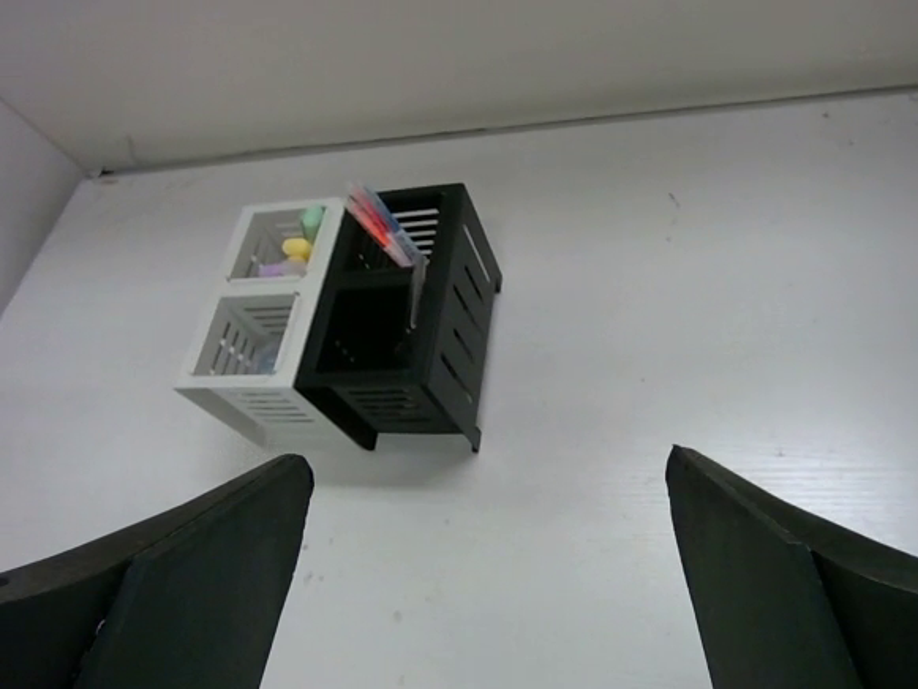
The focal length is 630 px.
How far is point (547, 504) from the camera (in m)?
0.50
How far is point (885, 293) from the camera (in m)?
0.52
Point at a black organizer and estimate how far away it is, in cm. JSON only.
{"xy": [349, 359], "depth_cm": 50.6}
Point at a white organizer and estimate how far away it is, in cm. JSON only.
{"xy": [244, 356], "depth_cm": 54.6}
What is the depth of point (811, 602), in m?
0.08
